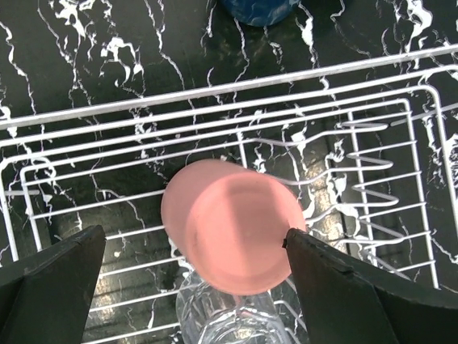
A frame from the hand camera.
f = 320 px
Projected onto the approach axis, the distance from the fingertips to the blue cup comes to 22.6 cm.
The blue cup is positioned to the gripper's right.
